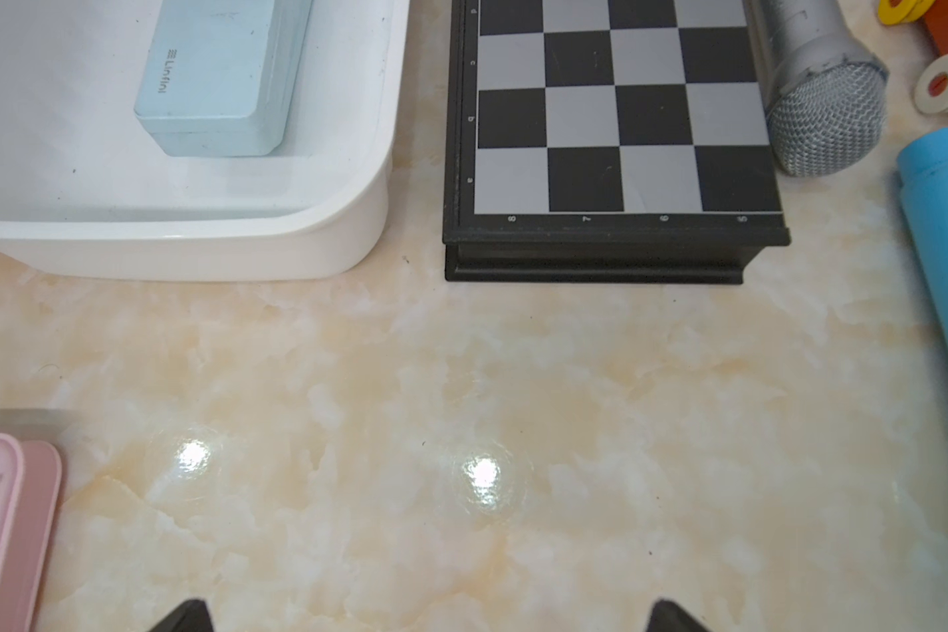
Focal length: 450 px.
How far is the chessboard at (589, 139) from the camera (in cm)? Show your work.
True size ≈ 15.8 cm
Opposite edges: (448, 139), (768, 139)
Size in pixels = 768 - 448 = 320 px
Distance from the camera = focal length · true size / size in pixels = 450 · 15.8 / 320 = 22.2 cm
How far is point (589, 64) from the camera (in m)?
0.24
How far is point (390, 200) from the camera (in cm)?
27.2
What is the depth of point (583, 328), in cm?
24.0
